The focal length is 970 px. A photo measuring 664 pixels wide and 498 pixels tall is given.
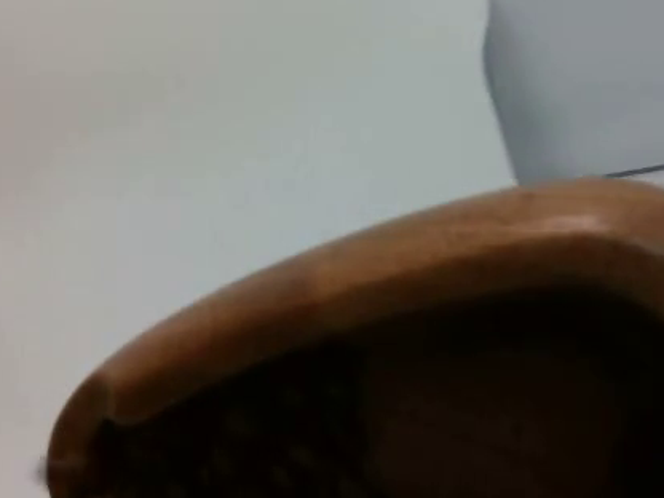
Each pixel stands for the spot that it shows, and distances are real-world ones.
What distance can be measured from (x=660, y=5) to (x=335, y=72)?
0.595 feet

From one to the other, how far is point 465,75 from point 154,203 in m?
0.242

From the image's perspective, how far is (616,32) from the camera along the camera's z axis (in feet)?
1.816

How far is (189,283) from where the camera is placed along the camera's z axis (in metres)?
0.454

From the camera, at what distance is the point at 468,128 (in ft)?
1.965

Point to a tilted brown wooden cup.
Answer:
(532, 284)

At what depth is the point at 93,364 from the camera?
1.375 feet

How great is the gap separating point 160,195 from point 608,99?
280 mm

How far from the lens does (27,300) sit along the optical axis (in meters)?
0.403

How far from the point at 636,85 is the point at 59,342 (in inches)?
13.74

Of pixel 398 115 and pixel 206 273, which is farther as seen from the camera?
pixel 398 115

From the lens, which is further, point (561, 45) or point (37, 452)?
point (561, 45)

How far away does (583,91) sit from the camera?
584 mm

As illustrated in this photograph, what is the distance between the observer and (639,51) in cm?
54.7

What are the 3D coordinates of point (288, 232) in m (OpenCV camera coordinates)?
(-0.022, -0.009, 0.496)

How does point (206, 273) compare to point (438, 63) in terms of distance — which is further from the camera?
point (438, 63)

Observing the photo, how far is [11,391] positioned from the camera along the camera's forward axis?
15.56 inches

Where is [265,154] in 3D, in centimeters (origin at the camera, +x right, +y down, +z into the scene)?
(-3.3, -4.8, 49.2)
